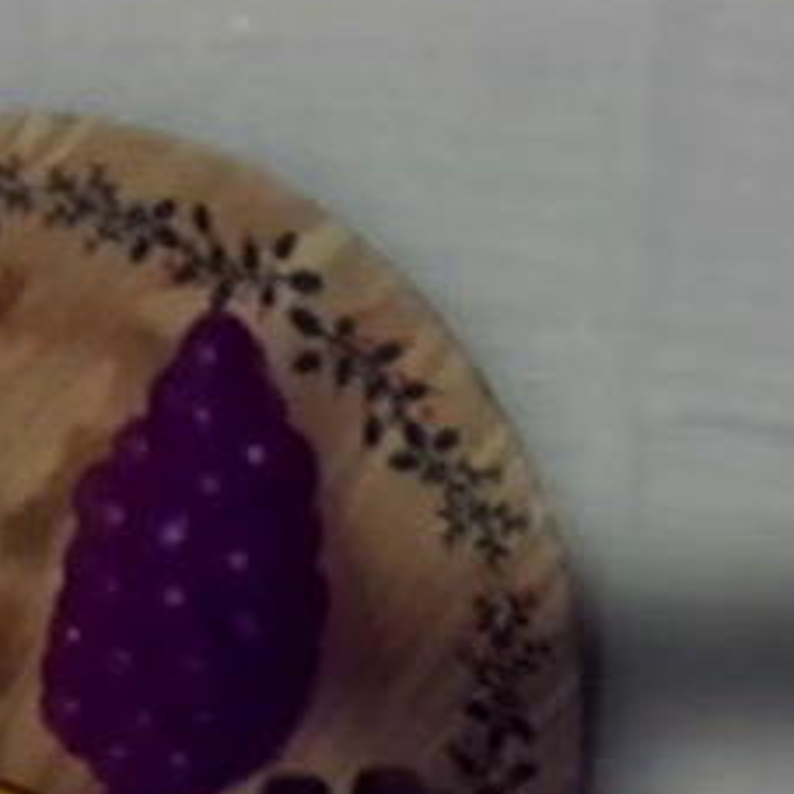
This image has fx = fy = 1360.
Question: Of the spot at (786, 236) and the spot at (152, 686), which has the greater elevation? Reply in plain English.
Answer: The spot at (152, 686) is higher.

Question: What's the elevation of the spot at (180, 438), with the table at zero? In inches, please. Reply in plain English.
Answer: It's 1.7 inches up.

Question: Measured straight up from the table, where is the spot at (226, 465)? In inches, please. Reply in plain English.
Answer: Its height is 1.7 inches.

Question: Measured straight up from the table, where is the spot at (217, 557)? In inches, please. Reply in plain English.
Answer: Its height is 1.8 inches.

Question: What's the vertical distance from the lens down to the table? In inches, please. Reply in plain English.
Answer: The camera is at 13.7 inches.

